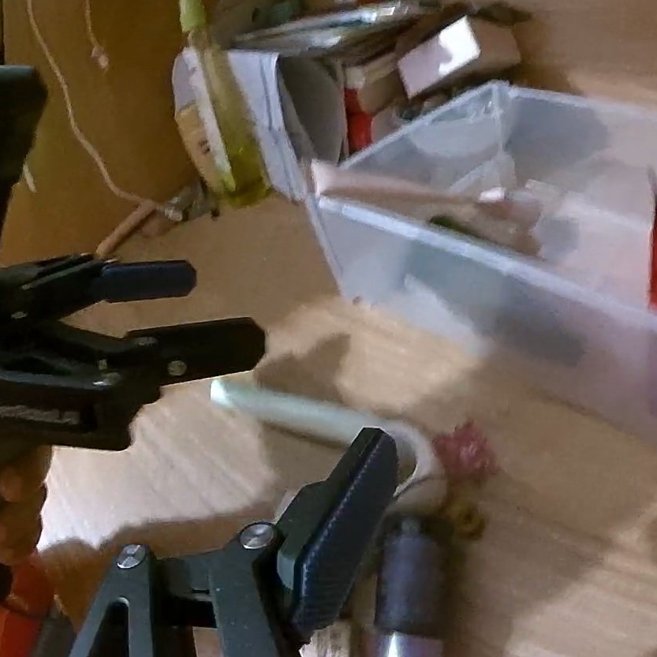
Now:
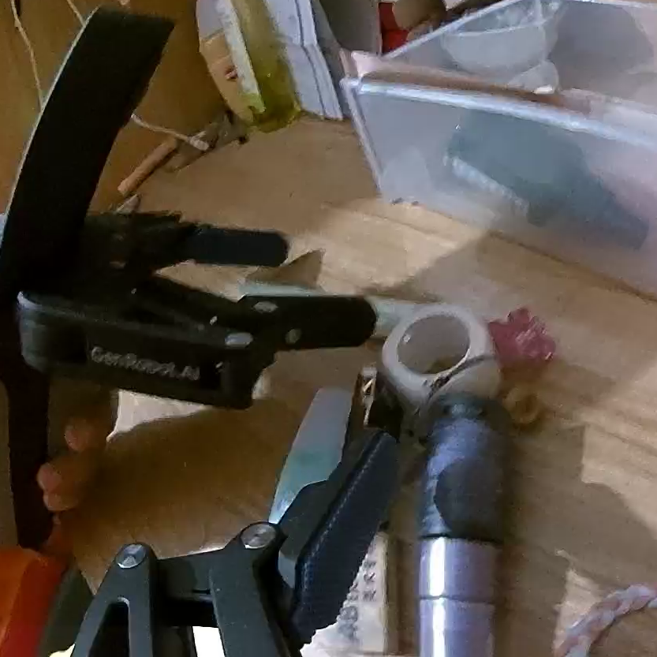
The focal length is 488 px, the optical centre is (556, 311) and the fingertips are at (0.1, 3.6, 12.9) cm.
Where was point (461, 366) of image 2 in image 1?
[409, 485]
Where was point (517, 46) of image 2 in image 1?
[474, 137]
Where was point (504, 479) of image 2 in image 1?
[447, 583]
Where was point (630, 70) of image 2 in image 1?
[585, 159]
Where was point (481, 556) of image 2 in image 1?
[428, 648]
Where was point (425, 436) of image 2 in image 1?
[380, 542]
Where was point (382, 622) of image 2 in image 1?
out of view
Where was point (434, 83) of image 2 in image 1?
[388, 195]
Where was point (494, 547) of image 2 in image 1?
[439, 641]
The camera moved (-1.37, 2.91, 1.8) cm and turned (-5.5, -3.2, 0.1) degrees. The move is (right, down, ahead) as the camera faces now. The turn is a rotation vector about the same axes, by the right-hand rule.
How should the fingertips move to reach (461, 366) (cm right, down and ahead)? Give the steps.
Same point in image 1: (409, 485)
Lens distortion: too large to triangulate
Estimated depth ≈ 15.3 cm
Right of the camera = (x - centre x) × depth / focal length = (461 - 556) × 15.3 / 488 = -3.0 cm
Down from the camera = (y - centre y) × depth / focal length = (366 - 311) × 15.3 / 488 = 1.7 cm
From the fingertips = (right, down, depth) - fingertips = (-3.0, 1.7, 15.3) - (0.1, 3.6, 12.9) = (-3.1, -1.9, 2.4) cm
If I closed now, would that point be between the fingertips? no
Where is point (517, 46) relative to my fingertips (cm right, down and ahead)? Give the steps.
Same point in image 1: (474, 137)
Lens distortion: too large to triangulate
Estimated depth ≈ 28.9 cm
Right of the camera ≈ -2.6 cm
Down from the camera ≈ -17.5 cm
From the fingertips = (right, down, depth) - fingertips = (-2.6, -17.5, 28.9) - (0.1, 3.6, 12.9) = (-2.7, -21.1, 16.0) cm
If I closed now, would that point be between the fingertips? no
